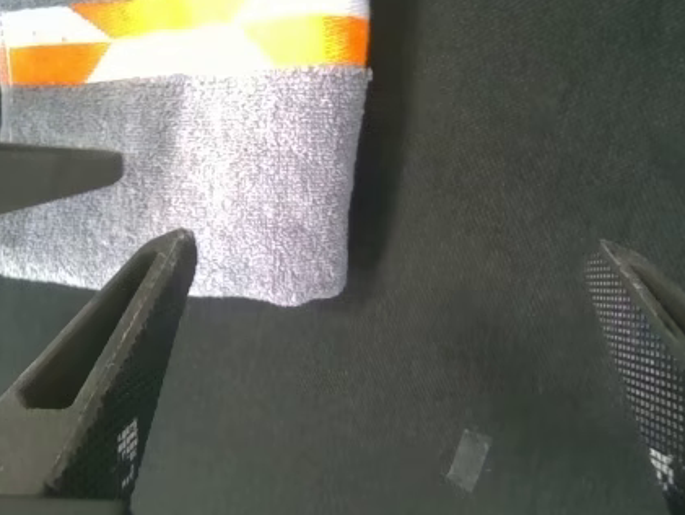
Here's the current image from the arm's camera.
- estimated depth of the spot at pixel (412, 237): 238 millimeters
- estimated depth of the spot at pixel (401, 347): 248 millimeters
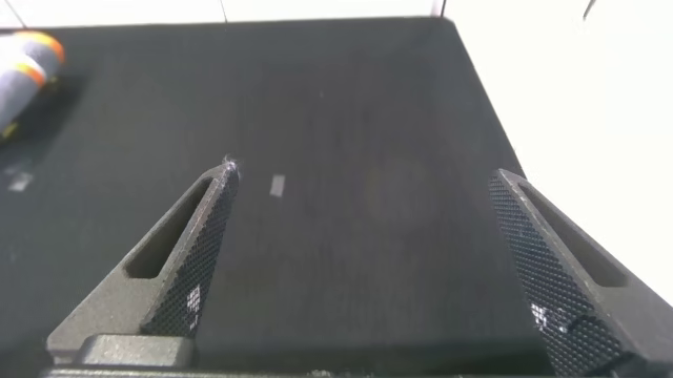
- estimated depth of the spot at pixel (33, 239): 361 millimeters
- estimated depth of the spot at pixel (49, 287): 326 millimeters
